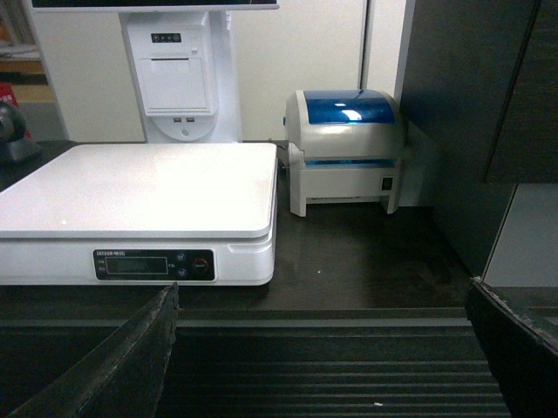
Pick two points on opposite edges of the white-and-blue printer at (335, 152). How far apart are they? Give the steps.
Real span ≈ 18.0 cm
Endpoints: (287, 153), (411, 151)
Apparent span = √((411 − 287)² + (153 − 151)²) = 124 px
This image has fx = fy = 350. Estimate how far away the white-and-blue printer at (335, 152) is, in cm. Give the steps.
Distance = focal length × real span / apparent span = 350 × 18.0 / 124 = 50.8 cm
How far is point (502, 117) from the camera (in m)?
0.263
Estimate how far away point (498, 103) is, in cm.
26.6
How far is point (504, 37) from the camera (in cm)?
25.9
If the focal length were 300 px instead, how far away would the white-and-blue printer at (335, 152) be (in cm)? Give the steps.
Distance = focal length × real span / apparent span = 300 × 18.0 / 124 = 43.5 cm
